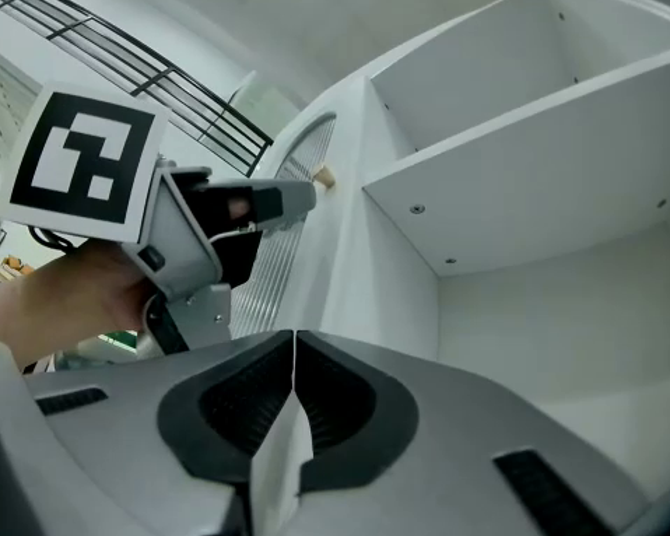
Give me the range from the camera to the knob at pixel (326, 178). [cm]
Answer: Around 21 cm.
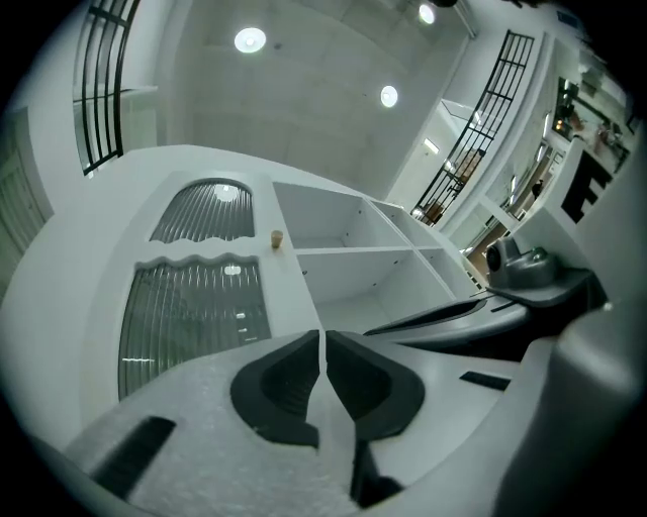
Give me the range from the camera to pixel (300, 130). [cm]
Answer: Around 292 cm.
